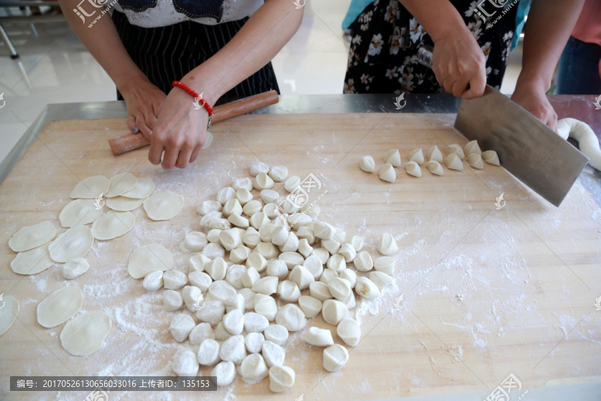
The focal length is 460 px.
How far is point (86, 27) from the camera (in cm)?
72.2
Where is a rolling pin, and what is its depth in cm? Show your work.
Location: (217, 117)
Edge pixels: (111, 148), (277, 95)
Apparent size = √((277 − 111)² + (148 − 95)²) = 174 px
Physical size ≈ 28.6 cm
Depth = focal length × physical size / apparent size = 460 × 28.6 / 174 = 75.6 cm
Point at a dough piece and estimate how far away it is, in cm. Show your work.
Location: (85, 333)
Edge pixels: (63, 347), (109, 316)
Apparent size = √((109 − 63)² + (347 − 316)²) = 55 px
Physical size ≈ 6.1 cm
Depth = focal length × physical size / apparent size = 460 × 6.1 / 55 = 51.0 cm
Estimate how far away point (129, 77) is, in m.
0.730
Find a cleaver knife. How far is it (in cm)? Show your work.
Location: (519, 142)
Edge pixels: (417, 59), (572, 184)
Apparent size = √((572 − 417)² + (184 − 59)²) = 199 px
Physical size ≈ 28.7 cm
Depth = focal length × physical size / apparent size = 460 × 28.7 / 199 = 66.3 cm
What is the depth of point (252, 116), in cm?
77.5
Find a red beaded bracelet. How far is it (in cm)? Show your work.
Location: (197, 100)
Edge pixels: (178, 81), (212, 119)
Apparent size = √((212 − 178)² + (119 − 81)²) = 51 px
Physical size ≈ 7.1 cm
Depth = focal length × physical size / apparent size = 460 × 7.1 / 51 = 64.0 cm
